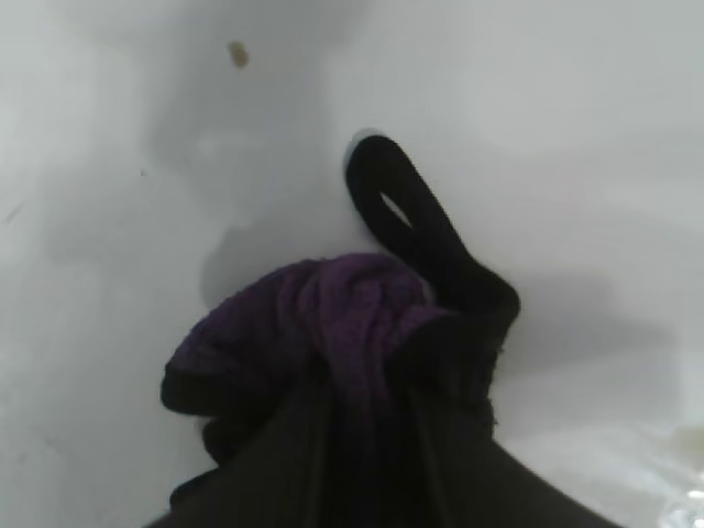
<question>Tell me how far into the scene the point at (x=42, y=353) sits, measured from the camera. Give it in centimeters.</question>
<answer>Roughly 15.8 centimeters.</answer>
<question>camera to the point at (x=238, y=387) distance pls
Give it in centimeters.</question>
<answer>Roughly 12.2 centimeters.</answer>
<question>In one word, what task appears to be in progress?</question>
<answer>Cleaning</answer>
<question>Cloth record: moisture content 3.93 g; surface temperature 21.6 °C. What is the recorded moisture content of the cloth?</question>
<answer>The recorded moisture content of the cloth is 3.93 g.</answer>
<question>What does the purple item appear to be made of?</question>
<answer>Soft woven fabric</answer>
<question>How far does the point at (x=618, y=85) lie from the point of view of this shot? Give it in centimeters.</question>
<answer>Roughly 14.1 centimeters.</answer>
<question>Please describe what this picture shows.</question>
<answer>A crumpled purple cloth with black edging and a black loop lies on a white, slightly marked surface, with a dark, blurred shape at the bottom of the view.</answer>
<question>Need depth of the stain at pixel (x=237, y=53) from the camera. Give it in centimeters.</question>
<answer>Roughly 15.6 centimeters.</answer>
